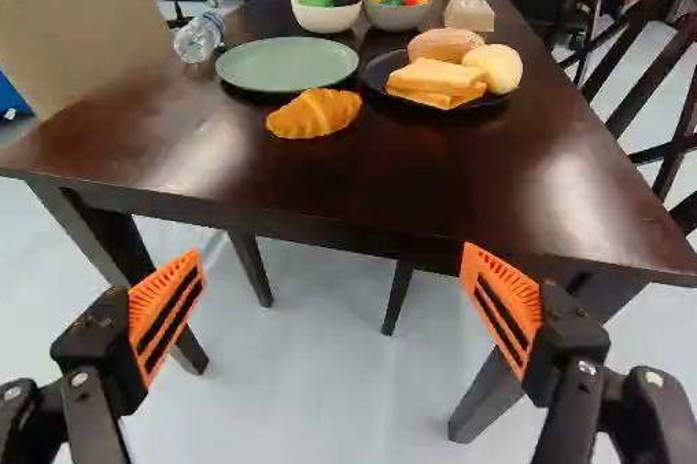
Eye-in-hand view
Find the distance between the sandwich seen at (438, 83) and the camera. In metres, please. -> 0.450 m
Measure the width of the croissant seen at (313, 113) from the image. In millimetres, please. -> 65 mm
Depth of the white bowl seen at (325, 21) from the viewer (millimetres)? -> 724 mm
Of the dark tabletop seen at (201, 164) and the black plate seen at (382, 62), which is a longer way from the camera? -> The black plate
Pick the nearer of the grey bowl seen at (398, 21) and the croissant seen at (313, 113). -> The croissant
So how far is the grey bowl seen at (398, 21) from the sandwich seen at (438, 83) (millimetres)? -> 365 mm
